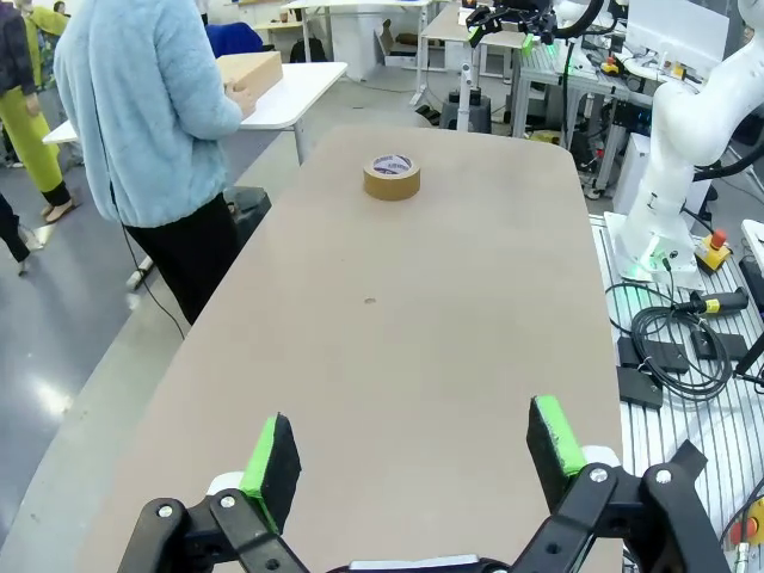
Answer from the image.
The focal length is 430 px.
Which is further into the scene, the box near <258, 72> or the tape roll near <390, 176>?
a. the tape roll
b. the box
b. the box
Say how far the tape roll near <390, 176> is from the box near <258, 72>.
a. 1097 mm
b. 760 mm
b. 760 mm
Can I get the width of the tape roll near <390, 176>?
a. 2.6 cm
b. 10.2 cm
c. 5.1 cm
b. 10.2 cm
